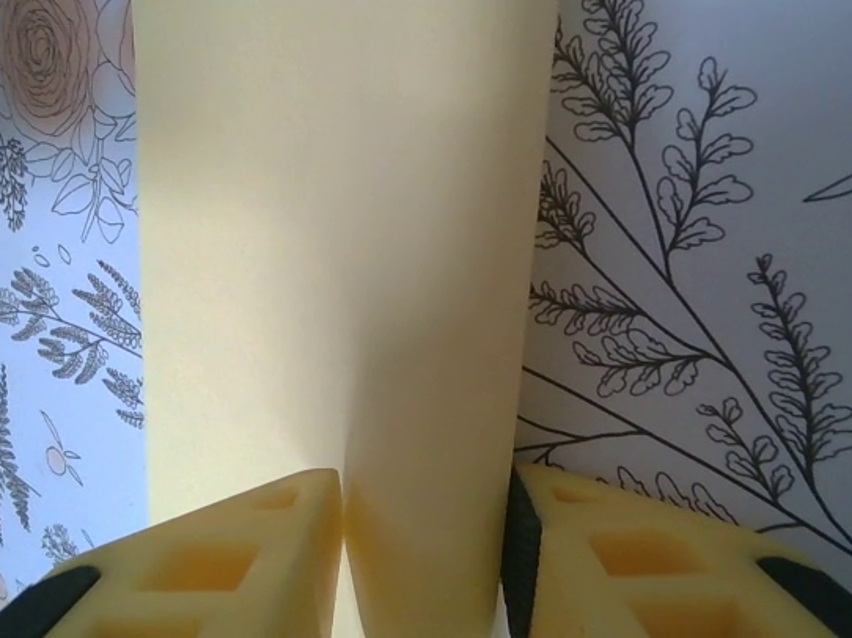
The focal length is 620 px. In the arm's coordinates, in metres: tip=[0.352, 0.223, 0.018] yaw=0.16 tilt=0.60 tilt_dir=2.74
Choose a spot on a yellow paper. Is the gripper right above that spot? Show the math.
Yellow paper: pixel (341, 79)
Spot straight below the gripper: (425, 494)
Error right in the picture ≈ -0.016 m
Error up in the picture ≈ 0.063 m
Picture right, in the arm's axes = (cos(yaw), sin(yaw)) = (cos(0.16), sin(0.16)) = (0.987, 0.159)
Picture up, in the arm's axes = (-sin(yaw), cos(yaw)) = (-0.159, 0.987)
Move = error right × picture right + error up × picture up = -0.016 × (0.987, 0.159) + 0.063 × (-0.159, 0.987) = (-0.026, 0.060) m
Target = tip + move = (0.352, 0.223) + (-0.026, 0.060) = (0.326, 0.283) m
Distance to move = √((-0.026)² + 0.060²) = 0.065 m
Lined up (within 0.02 m)? 0.065 ≥ 0.02, so no
